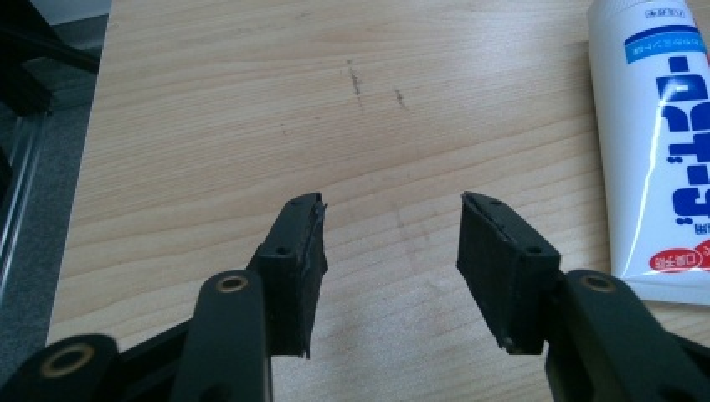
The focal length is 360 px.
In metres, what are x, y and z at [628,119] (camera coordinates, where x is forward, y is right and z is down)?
(0.145, 0.110, -0.033)

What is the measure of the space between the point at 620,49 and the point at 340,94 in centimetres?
13.1

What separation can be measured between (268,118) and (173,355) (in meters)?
0.148

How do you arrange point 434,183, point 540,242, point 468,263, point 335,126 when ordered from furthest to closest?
point 335,126 > point 434,183 > point 468,263 > point 540,242

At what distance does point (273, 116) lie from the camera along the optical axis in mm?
193

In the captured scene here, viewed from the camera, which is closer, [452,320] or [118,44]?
[452,320]

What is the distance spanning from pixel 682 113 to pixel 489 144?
0.071m

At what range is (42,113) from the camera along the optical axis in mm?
1112

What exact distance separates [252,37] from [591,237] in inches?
8.54

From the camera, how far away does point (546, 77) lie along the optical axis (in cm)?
19.3

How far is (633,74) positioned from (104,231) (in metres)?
0.240

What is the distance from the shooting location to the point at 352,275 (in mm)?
144

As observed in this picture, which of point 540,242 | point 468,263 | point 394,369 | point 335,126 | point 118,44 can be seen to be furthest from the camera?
point 118,44

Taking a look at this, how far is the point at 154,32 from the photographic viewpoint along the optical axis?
0.789 ft

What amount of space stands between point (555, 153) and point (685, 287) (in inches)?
2.80

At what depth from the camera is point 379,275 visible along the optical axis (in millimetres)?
144

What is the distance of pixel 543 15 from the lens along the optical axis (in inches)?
8.66

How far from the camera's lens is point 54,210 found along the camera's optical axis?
933 mm

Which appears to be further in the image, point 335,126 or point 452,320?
point 335,126

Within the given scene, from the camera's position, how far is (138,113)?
20.2 cm

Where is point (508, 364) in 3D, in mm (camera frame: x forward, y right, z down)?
(124, 52, 56)

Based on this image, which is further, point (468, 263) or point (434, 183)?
point (434, 183)

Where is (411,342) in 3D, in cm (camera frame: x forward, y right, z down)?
(13.0, 2.0, 5.1)
